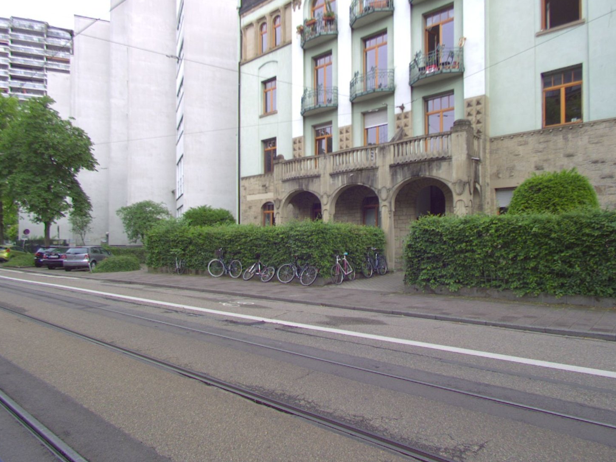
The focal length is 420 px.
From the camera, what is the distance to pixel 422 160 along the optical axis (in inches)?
624

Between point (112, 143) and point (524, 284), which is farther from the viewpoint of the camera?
point (112, 143)

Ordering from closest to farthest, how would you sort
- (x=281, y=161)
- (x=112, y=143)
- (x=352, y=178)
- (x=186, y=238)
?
(x=352, y=178)
(x=186, y=238)
(x=281, y=161)
(x=112, y=143)

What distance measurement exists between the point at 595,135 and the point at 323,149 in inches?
533

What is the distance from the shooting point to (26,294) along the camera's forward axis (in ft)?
43.6

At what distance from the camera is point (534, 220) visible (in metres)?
9.96

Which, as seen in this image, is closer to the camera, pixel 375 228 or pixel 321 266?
pixel 321 266

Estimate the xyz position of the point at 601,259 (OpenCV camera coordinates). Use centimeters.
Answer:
(622, 59, 892)

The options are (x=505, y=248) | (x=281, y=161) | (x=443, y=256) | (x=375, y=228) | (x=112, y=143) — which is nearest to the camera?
(x=505, y=248)

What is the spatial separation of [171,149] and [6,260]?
1594 centimetres

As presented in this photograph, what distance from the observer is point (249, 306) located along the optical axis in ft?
35.3

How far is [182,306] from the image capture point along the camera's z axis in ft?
35.4

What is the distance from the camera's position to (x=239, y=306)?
1095 cm

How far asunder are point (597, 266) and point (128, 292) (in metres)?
13.4

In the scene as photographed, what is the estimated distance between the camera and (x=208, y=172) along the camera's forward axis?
31337 millimetres

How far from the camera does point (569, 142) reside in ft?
47.6

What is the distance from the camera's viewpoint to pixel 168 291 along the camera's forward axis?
1499 cm

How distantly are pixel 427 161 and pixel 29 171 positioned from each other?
28288 mm

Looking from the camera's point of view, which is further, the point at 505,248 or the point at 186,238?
the point at 186,238

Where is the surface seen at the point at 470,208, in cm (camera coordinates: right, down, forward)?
(578, -79, 1500)

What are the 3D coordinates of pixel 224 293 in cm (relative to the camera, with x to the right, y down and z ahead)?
(-259, 189, 1315)

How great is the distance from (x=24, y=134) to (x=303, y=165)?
92.1ft

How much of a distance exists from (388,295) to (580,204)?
527 centimetres
